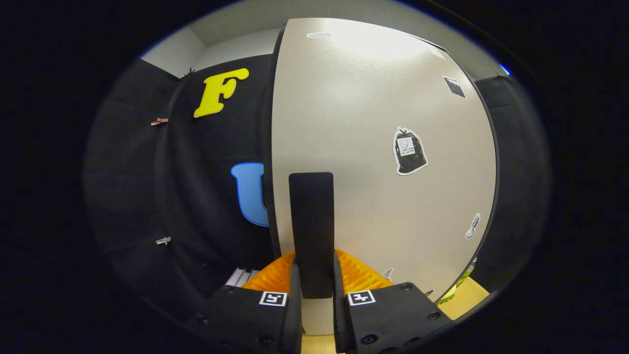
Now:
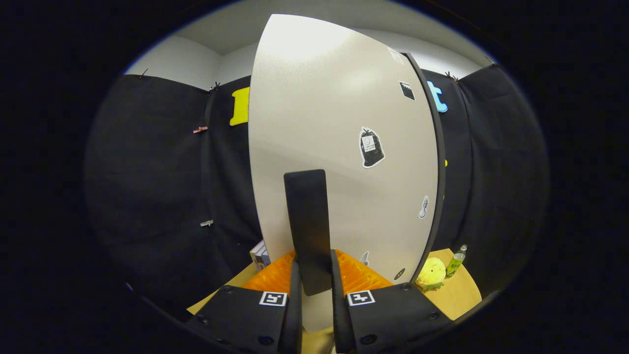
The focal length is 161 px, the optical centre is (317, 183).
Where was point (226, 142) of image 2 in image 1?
[186, 139]
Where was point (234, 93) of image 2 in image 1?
[206, 80]
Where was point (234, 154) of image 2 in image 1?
[193, 153]
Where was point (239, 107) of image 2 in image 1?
[208, 96]
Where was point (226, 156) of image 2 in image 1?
[184, 155]
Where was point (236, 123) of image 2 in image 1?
[200, 115]
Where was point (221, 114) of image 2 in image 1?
[187, 104]
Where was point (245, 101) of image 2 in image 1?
[218, 88]
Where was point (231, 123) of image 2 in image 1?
[195, 114]
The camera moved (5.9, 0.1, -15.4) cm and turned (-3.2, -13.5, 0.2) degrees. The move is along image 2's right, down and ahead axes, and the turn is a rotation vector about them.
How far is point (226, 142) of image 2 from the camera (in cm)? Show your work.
Match in image 1: (186, 139)
Lens distortion: too large to triangulate
Depth ~ 82.3 cm
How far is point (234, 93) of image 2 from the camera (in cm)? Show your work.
Match in image 1: (206, 80)
Lens distortion: too large to triangulate
Depth ~ 81.1 cm
